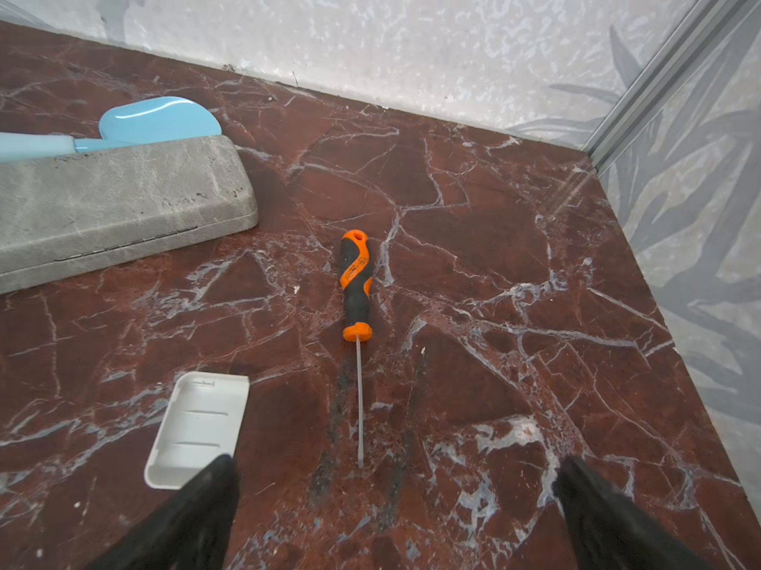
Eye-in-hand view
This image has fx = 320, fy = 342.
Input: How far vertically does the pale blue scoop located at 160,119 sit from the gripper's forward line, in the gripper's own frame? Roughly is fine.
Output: Up: 3 in
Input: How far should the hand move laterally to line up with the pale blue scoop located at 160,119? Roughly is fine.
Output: Left: 7 in
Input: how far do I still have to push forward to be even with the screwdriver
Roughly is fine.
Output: 6 in
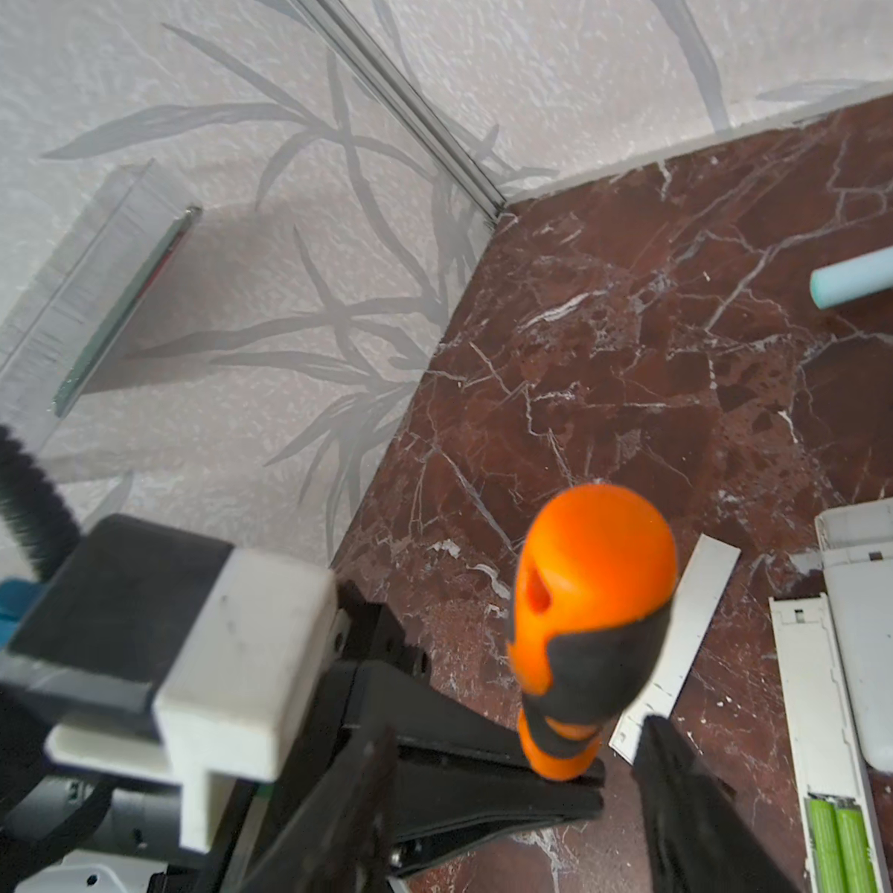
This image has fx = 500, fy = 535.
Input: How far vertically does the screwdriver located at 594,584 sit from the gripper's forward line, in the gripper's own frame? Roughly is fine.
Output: Up: 2 in
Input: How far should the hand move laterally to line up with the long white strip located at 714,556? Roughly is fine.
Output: Right: 6 in
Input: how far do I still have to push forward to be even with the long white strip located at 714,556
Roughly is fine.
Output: 9 in
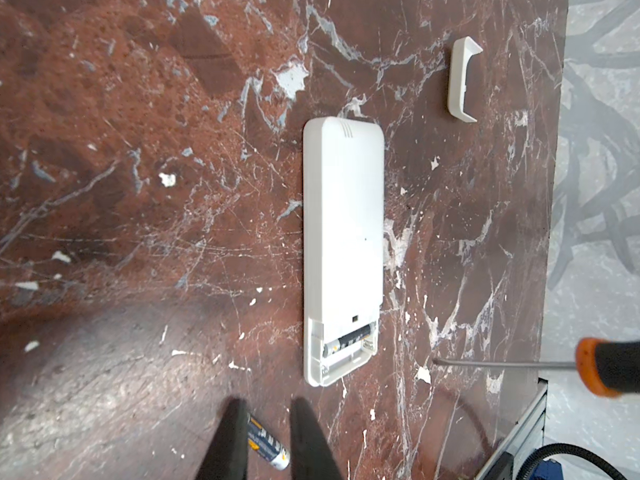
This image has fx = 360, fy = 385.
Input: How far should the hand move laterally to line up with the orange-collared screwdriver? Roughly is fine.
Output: Right: 4 in
